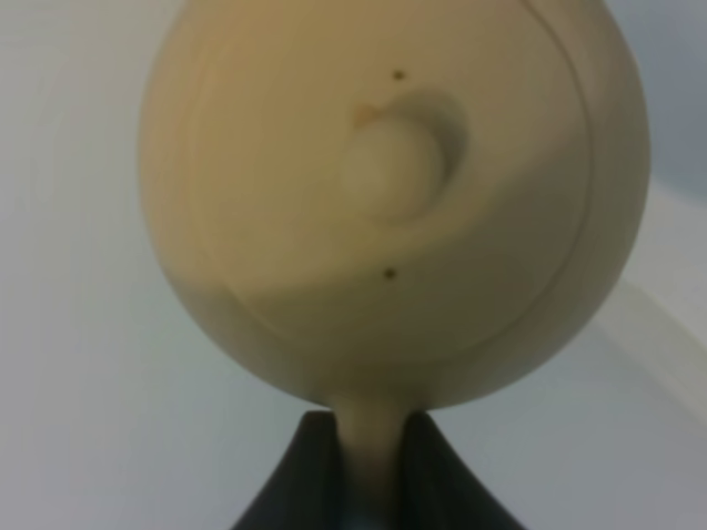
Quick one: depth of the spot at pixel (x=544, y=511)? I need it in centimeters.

29.3 cm.

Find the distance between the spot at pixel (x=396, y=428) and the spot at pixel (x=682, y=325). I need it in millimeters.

213 mm.

